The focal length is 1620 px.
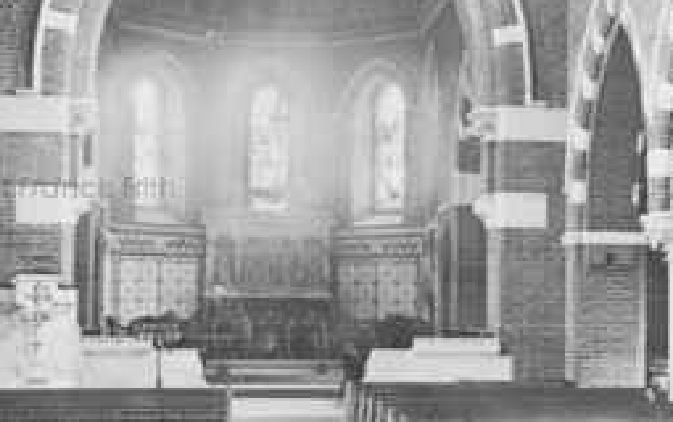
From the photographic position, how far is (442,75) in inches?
1295

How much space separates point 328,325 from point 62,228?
11.7m

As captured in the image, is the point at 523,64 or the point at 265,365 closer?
the point at 523,64

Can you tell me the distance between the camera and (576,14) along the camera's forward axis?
2307 centimetres

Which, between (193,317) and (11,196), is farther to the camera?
(193,317)

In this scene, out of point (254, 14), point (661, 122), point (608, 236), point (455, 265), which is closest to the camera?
point (661, 122)

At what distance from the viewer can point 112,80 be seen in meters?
33.8

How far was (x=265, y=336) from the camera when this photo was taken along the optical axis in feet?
108

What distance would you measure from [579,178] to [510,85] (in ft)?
6.34

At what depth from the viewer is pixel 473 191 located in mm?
29130

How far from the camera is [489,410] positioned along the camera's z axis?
14.5 m

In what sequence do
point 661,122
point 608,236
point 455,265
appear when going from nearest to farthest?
point 661,122 < point 608,236 < point 455,265

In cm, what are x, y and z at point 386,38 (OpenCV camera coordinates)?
(108, -373, 3480)

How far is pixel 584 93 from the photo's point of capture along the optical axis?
22.3 m

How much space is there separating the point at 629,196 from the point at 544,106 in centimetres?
201

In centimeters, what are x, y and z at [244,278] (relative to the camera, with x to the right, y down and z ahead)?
(-188, 138, 3336)

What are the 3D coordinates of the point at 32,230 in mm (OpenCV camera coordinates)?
(-4167, 270, 22616)

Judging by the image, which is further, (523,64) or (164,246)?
(164,246)

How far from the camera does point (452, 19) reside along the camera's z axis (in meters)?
31.7

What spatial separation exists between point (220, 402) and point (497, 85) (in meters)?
9.84

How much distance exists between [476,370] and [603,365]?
1.82 m

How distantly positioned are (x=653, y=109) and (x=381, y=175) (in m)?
17.3

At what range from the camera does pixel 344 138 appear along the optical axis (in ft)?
117
